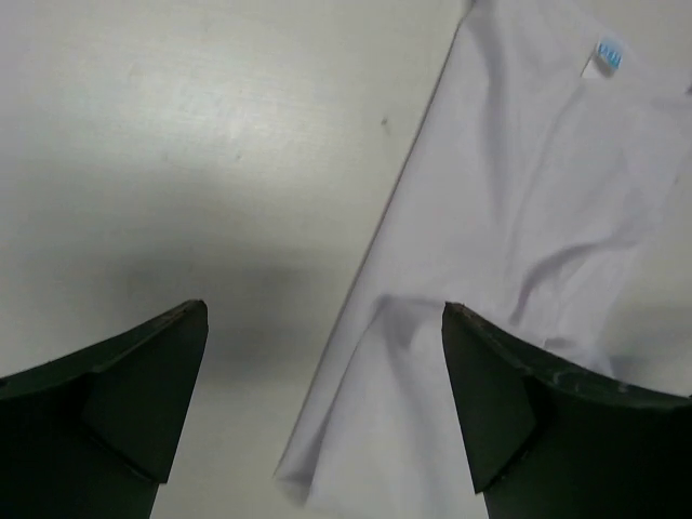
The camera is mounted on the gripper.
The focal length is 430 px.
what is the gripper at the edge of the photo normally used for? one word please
grasping
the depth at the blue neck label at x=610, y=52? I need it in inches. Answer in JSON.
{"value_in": 11.5}
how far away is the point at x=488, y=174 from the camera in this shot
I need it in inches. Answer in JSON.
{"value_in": 11.1}
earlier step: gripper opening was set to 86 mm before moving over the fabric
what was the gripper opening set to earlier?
86 mm
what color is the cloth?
the cloth is white.
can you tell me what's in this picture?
a dark two-fingered gripper is over a pale, shiny surface with a piece of wrinkled fabric lying on it.
